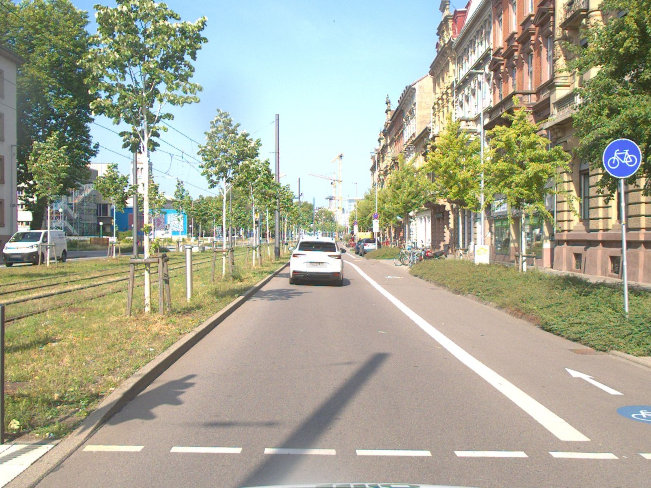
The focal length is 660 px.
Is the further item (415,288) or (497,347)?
(415,288)

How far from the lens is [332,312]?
13.8 m

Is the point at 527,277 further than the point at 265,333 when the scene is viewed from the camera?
Yes

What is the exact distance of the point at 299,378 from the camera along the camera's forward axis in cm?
720

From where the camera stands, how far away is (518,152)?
2147 centimetres

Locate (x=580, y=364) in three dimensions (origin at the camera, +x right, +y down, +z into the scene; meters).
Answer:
(3.32, 1.49, 8.51)

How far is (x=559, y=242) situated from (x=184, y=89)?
22519 mm

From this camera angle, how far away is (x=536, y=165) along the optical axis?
2009 centimetres

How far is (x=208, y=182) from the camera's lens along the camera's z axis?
22210 mm

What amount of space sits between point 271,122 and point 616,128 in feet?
121

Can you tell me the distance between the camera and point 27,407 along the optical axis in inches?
221

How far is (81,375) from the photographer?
6.78 meters

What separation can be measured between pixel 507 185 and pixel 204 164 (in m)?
10.2

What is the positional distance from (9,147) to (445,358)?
51535mm

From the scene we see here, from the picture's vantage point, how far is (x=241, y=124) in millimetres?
22220

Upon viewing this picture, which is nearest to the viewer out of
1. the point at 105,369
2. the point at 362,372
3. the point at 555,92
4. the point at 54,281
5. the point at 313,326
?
the point at 105,369

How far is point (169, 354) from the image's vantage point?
7.84 metres

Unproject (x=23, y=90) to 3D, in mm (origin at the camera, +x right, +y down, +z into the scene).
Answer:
(-26084, -12599, 56936)

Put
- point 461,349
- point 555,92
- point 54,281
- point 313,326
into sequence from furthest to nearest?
point 555,92 → point 54,281 → point 313,326 → point 461,349

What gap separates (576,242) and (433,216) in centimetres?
3753

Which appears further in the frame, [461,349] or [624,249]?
[624,249]

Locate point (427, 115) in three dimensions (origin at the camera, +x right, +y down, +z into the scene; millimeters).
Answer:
(12182, -14548, 77875)

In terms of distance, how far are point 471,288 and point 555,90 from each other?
13742 millimetres
